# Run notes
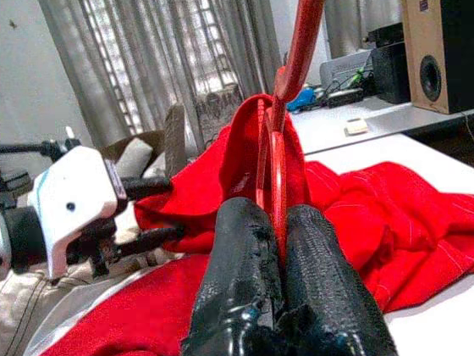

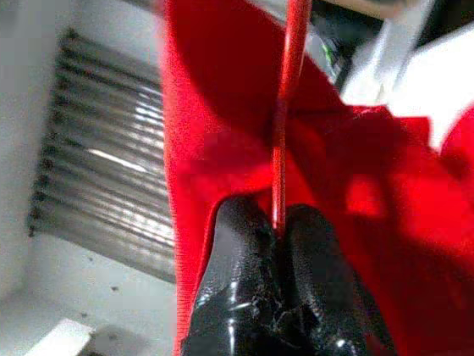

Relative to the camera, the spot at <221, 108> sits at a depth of 0.094 meters.
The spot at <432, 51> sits 0.500 meters from the camera.
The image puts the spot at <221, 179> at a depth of 0.109 meters.
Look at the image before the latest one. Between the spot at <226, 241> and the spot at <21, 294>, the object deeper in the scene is the spot at <21, 294>.
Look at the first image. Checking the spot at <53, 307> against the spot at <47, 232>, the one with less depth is the spot at <47, 232>.
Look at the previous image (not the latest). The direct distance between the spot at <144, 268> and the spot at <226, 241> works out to 0.254 meters.
